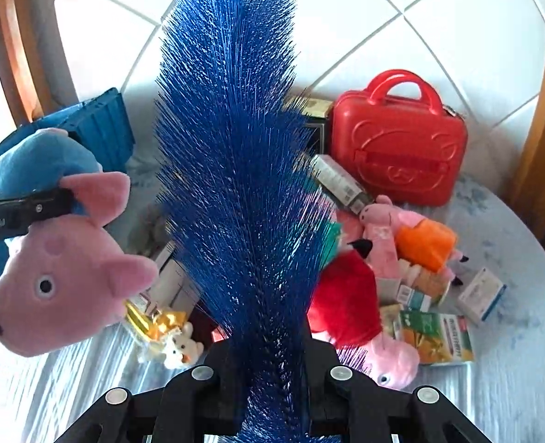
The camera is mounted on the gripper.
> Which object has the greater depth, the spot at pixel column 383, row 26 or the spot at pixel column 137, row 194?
The spot at pixel column 137, row 194 is the more distant one.
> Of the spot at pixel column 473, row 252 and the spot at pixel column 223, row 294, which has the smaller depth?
The spot at pixel column 223, row 294 sits closer.
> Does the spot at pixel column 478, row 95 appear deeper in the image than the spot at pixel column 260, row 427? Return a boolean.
True
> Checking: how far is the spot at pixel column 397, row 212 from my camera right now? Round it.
Approximately 47 cm.
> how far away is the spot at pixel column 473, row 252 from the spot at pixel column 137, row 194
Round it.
Approximately 87 cm.
